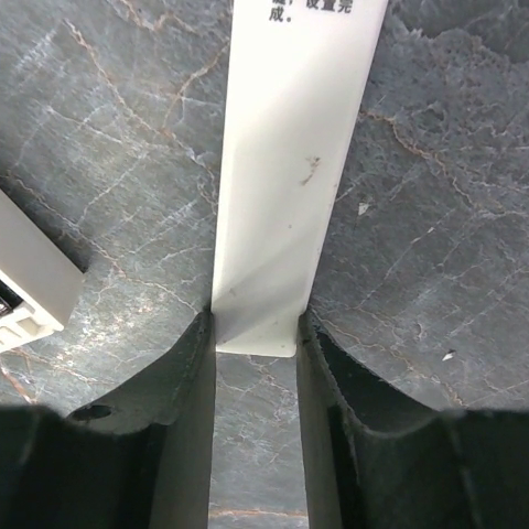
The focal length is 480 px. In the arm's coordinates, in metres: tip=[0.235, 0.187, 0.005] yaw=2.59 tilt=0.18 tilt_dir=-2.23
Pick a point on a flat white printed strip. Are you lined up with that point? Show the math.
Flat white printed strip: at (284, 187)
Where the gripper would land: (258, 319)
Error right in the image ≈ 0.007 m
Error up in the image ≈ 0.049 m
Image right, in the arm's axes = (cos(yaw), sin(yaw)) = (cos(2.59), sin(2.59)) = (-0.852, 0.524)
Image up, in the arm's axes = (-sin(yaw), cos(yaw)) = (-0.524, -0.852)
Move = error right * image right + error up * image up = 0.007 * (-0.852, 0.524) + 0.049 * (-0.524, -0.852) = (-0.032, -0.038) m
Goal = tip + move = (0.235, 0.187) + (-0.032, -0.038) = (0.203, 0.149) m
Length of the move = sqrt((-0.032)^2 + (-0.038)^2) = 0.050 m
Lined up (within 0.02 m)? 0.050 >= 0.02, so no
